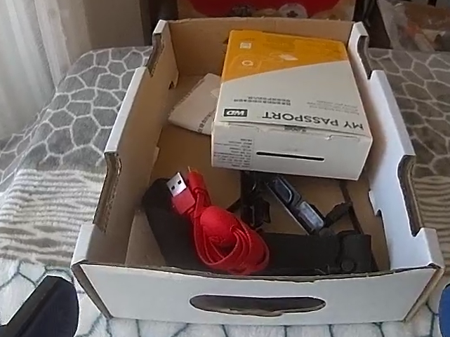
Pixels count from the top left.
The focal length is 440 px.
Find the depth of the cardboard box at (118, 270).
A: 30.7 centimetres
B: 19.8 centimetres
B
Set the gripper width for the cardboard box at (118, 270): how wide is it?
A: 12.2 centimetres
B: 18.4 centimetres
B
